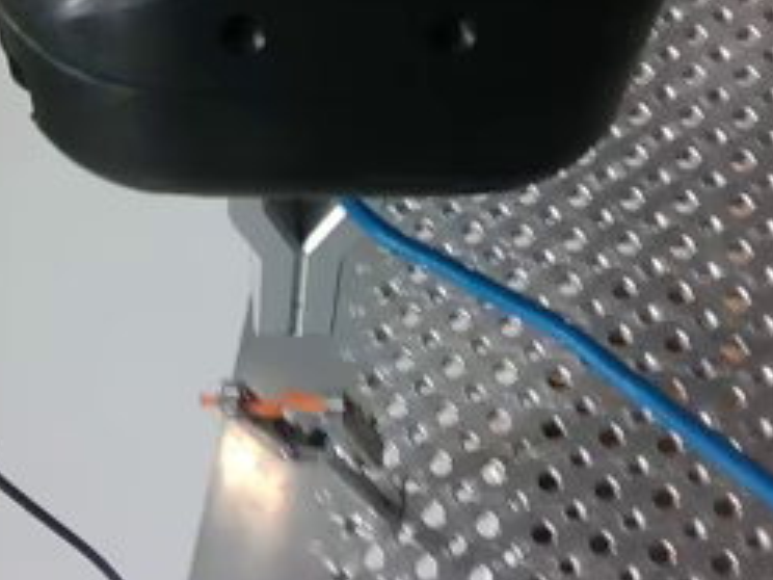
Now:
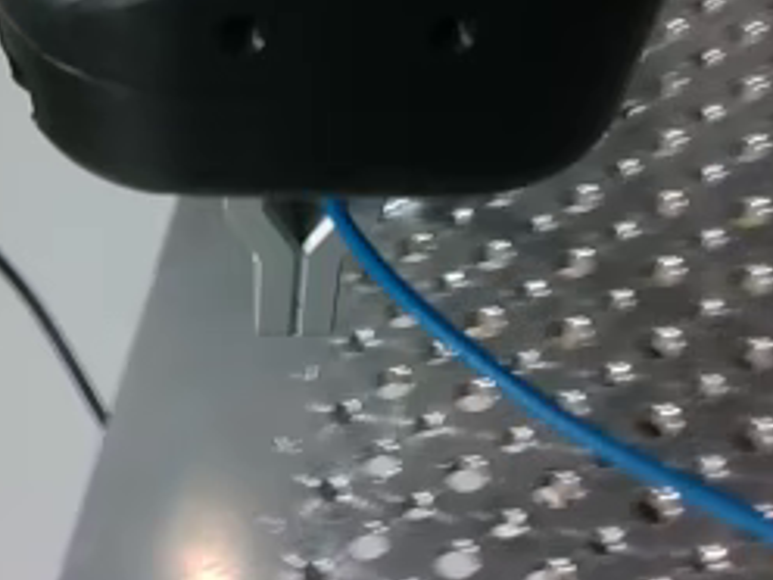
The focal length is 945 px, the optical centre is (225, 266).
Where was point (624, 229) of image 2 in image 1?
[519, 555]
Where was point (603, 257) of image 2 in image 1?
[503, 578]
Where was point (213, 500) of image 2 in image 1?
out of view
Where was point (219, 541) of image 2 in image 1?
out of view
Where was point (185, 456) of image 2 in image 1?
out of view
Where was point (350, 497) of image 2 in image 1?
out of view
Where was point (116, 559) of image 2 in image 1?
out of view
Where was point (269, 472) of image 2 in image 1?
out of view
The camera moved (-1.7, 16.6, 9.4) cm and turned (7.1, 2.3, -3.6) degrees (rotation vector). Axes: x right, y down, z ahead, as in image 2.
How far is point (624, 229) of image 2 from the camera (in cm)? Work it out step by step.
Same point in image 1: (519, 555)
Lens distortion: small
Without the rotation = (519, 555) rotated by (-7.1, -2.3, 3.6) degrees = (468, 702)
Shift in y = 702 - 229 = 473 px
Pixels from centre = 702 - 266 = 436 px
Depth = (focal length * move down - pixels from centre * move ahead) / shift = (945 * 16.6 - 436 * 9.4) / 473 = (15687 - 4098.4) / 473 = 11588.6 / 473 = 24.5 cm
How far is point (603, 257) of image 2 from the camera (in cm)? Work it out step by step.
Same point in image 1: (503, 578)
Lens distortion: small
Without the rotation = (503, 578) rotated by (-7.1, -2.3, 3.6) degrees = (451, 727)
Shift in y = 727 - 257 = 470 px
Pixels from centre = 727 - 266 = 461 px
Depth = (focal length * move down - pixels from centre * move ahead) / shift = (945 * 16.6 - 461 * 9.4) / 470 = (15687 - 4333.4) / 470 = 11353.6 / 470 = 24.2 cm
